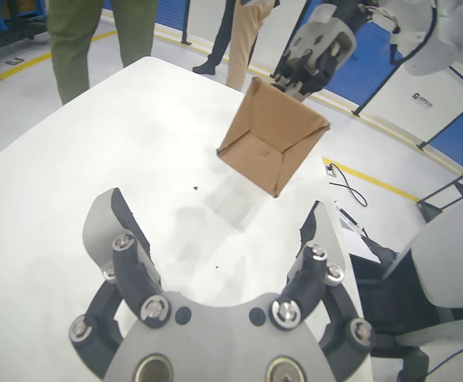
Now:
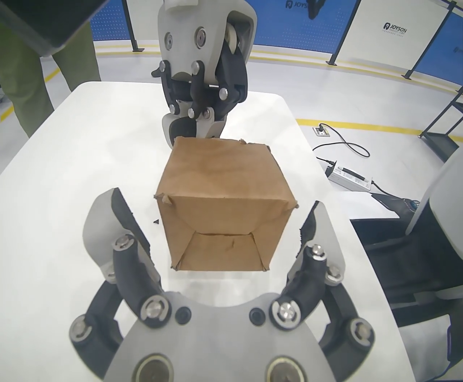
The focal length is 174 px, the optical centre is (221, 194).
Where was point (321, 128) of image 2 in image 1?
[330, 168]
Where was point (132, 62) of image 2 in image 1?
[178, 52]
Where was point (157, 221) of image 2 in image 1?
[196, 188]
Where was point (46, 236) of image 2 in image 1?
[102, 169]
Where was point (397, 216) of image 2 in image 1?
[379, 261]
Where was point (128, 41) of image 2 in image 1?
[180, 32]
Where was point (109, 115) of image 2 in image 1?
[168, 92]
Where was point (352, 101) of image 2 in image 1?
[365, 153]
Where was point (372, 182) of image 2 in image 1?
[362, 229]
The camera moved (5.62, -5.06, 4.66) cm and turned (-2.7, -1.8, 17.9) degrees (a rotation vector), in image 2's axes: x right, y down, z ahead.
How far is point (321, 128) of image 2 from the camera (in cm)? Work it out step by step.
Match in image 1: (330, 168)
Lens distortion: small
Without the rotation = (330, 168) rotated by (2.7, 1.8, -17.9) degrees = (324, 125)
Disparity in x = 324 - 321 = 3 px, too small to triangulate
Depth by eye: about 155.6 cm
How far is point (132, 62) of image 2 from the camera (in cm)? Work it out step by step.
Match in image 1: (178, 52)
Lens distortion: too large to triangulate
Depth by eye: about 211.6 cm
